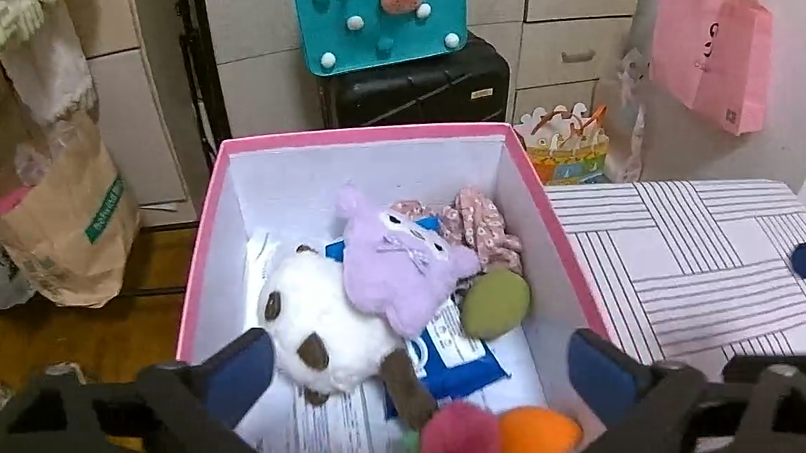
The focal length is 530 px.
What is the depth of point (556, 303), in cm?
30.7
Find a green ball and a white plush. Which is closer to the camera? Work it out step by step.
Green ball: pixel (497, 301), depth ≈ 33.4 cm
White plush: pixel (306, 282), depth ≈ 28.0 cm
Compare the depths: 28.0 < 33.4
Answer: white plush
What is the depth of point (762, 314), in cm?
37.4
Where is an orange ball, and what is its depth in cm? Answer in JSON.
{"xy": [536, 437], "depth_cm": 27.0}
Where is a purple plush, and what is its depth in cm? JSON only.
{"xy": [400, 269], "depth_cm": 28.0}
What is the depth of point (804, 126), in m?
0.78
